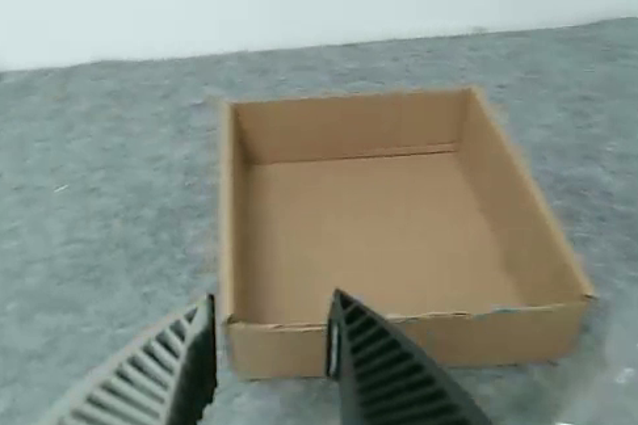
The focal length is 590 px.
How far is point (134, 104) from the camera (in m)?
0.46
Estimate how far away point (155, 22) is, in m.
0.53
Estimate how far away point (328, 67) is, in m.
0.51
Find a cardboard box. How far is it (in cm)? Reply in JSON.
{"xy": [394, 198], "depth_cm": 38.6}
